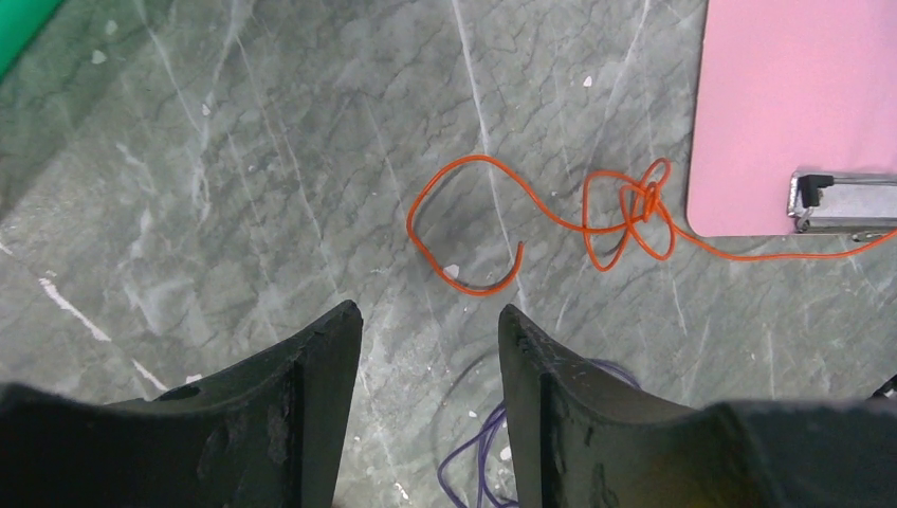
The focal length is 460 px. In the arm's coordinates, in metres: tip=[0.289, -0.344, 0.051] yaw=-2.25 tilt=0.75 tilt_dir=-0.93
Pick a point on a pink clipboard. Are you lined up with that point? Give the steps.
Pink clipboard: pixel (799, 60)
Going straight down, the gripper lands at: (409, 282)
Offset right in the picture ≈ 0.178 m
Offset up in the picture ≈ 0.099 m
Picture right, in the arm's axes = (cos(yaw), sin(yaw)) = (cos(-2.25), sin(-2.25)) = (-0.628, -0.778)
Picture up, in the arm's axes = (-sin(yaw), cos(yaw)) = (0.778, -0.628)
Move = offset right × picture right + offset up × picture up = 0.178 × (-0.628, -0.778) + 0.099 × (0.778, -0.628) = (-0.035, -0.201) m
Target = tip + move = (0.289, -0.344) + (-0.035, -0.201) = (0.254, -0.545) m
Length of the move = √((-0.035)² + (-0.201)²) = 0.204 m
Lined up (within 0.02 m)? 0.204 ≥ 0.02, so no
